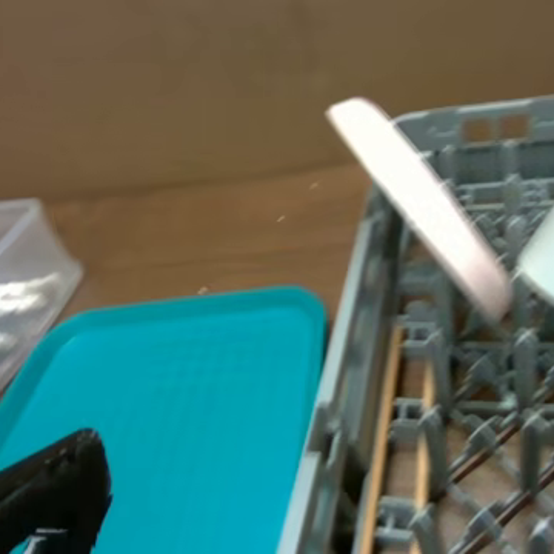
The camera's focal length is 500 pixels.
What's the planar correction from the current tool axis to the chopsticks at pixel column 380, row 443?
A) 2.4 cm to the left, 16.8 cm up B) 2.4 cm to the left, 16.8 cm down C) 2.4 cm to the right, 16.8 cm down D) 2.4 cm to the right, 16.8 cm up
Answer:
C
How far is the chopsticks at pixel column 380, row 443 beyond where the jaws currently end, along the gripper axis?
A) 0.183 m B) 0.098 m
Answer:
A
